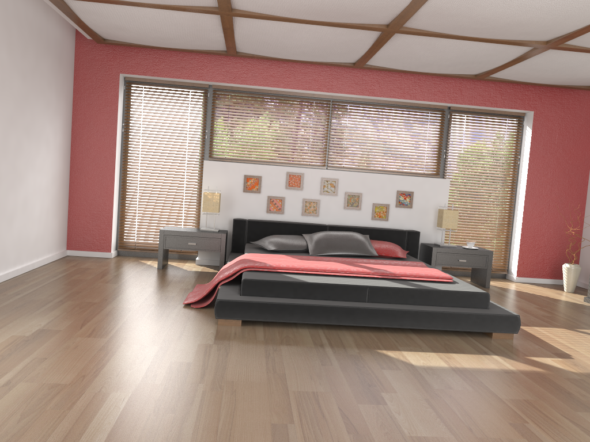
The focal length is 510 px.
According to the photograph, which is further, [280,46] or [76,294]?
[280,46]

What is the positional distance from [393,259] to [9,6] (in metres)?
4.13

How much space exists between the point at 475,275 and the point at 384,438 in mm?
4321

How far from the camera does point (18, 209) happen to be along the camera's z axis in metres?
4.56

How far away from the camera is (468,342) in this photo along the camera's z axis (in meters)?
3.55

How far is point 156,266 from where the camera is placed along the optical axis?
5597mm

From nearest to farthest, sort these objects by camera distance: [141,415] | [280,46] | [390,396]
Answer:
[141,415]
[390,396]
[280,46]

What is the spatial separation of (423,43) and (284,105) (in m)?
2.00

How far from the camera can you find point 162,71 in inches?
228

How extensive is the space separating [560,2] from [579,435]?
2.70 m

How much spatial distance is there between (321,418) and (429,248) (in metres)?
3.84

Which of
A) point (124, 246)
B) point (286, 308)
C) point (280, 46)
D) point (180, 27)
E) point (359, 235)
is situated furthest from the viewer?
point (124, 246)

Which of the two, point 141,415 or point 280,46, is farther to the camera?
point 280,46

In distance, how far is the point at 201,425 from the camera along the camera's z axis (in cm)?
209

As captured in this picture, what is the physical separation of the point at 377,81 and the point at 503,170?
198cm

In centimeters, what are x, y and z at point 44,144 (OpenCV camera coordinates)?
(-247, -76, 503)

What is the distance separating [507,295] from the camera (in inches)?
213

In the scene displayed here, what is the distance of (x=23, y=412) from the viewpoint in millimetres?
2084

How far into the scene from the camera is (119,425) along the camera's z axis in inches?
80.1

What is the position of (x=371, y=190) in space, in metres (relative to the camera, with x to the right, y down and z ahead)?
(0.90, -0.36, 6.00)

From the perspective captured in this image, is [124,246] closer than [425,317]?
No

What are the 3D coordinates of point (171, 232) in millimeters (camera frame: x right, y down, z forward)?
(-1307, 125, 5405)

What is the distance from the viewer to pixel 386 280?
13.1 feet
